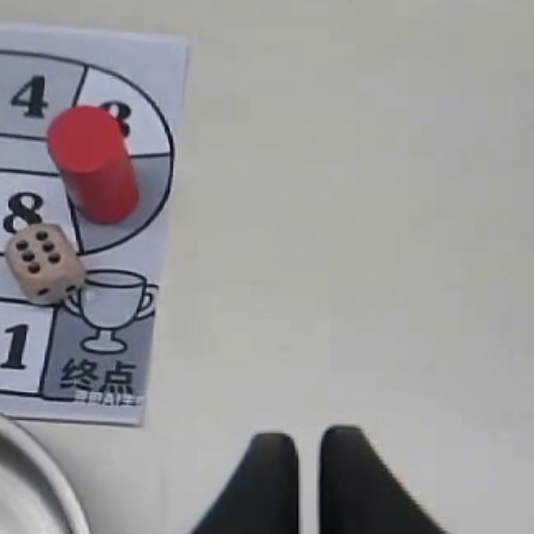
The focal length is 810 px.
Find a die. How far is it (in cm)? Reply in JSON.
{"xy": [43, 262], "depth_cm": 37.3}
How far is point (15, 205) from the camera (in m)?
0.41
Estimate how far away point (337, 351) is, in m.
0.39
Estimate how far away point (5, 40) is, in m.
0.44
